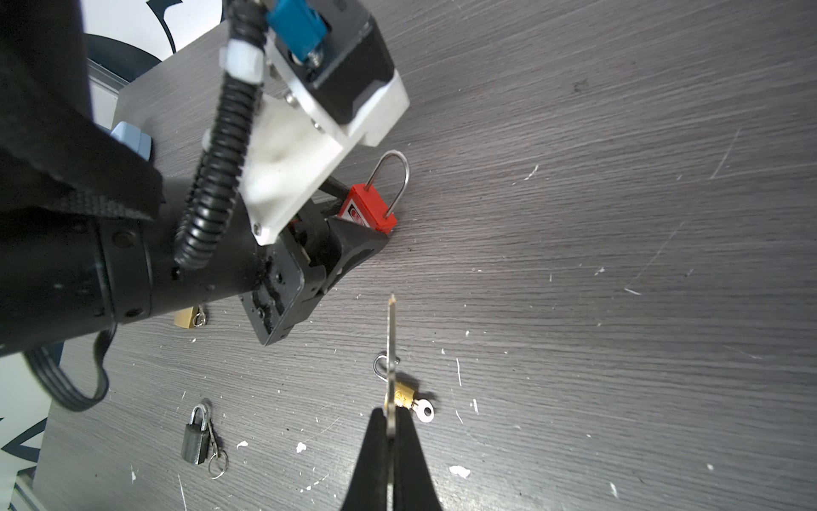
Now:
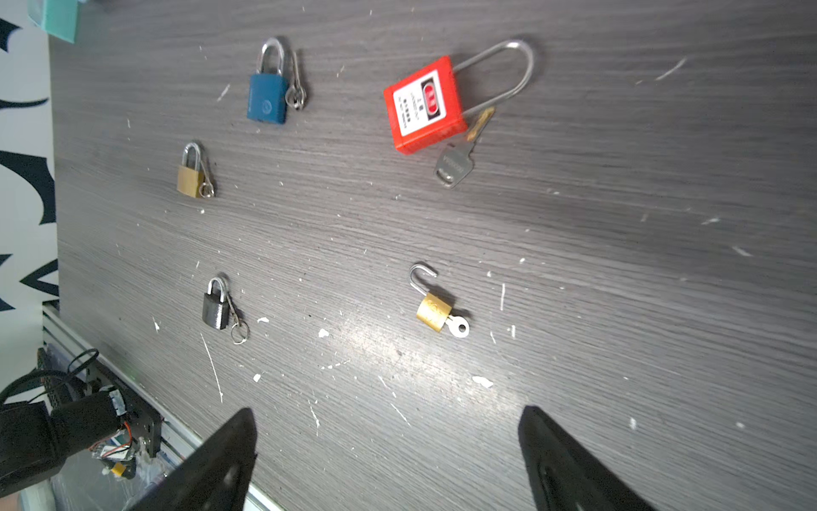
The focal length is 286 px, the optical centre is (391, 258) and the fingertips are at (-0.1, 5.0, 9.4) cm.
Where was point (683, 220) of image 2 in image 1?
[580, 275]
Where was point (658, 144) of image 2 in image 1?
[540, 222]
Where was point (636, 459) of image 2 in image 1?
out of view
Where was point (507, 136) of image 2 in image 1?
[434, 234]
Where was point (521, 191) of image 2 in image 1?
[453, 274]
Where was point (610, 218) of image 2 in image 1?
[526, 283]
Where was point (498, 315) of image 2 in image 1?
[458, 392]
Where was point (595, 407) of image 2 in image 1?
[573, 478]
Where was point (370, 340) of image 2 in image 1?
[347, 446]
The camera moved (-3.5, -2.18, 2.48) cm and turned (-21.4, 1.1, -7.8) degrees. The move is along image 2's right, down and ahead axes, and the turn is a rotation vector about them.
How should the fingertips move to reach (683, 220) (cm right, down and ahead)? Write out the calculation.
Same point in image 1: (580, 275)
Lens distortion: small
With the camera's turn undone = (580, 275) rotated by (21.4, -1.1, 7.8) degrees = (581, 192)
Disparity in x = 581 − 683 = -102 px
Pixels from centre = 581 − 391 = 190 px
Depth = (focal length × move right − pixels from centre × move ahead) / disparity = (286 × (-3.5) − 190 × 2.48) / (-102) = (-1001 − 471.2) / (-102) = -1472.2 / (-102) = 14.4 cm
Right of the camera = (x − centre x) × depth / focal length = (683 − 391) × 14.4 / 286 = 14.7 cm
Down from the camera = (y − centre y) × depth / focal length = (220 − 258) × 14.4 / 286 = -1.9 cm
From the fingertips = (right, down, depth) − fingertips = (14.7, -1.9, 14.4) − (-0.1, 5.0, 9.4) = (14.8, -6.9, 5.0) cm
Between the fingers? no
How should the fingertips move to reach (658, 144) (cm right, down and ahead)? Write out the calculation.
Same point in image 1: (540, 222)
Lens distortion: small
With the camera's turn undone = (540, 222) rotated by (21.4, -1.1, 7.8) degrees = (561, 128)
Disparity in x = 561 − 658 = -97 px
Pixels from centre = 561 − 391 = 170 px
Depth = (focal length × move right − pixels from centre × move ahead) / disparity = (286 × (-3.5) − 170 × 2.48) / (-97) = (-1001 − 421.6) / (-97) = -1422.6 / (-97) = 14.7 cm
Right of the camera ≈ 13.8 cm
Down from the camera ≈ -5.4 cm
From the fingertips = (right, down, depth) − fingertips = (13.8, -5.4, 14.7) − (-0.1, 5.0, 9.4) = (13.9, -10.4, 5.3) cm
Between the fingers? no
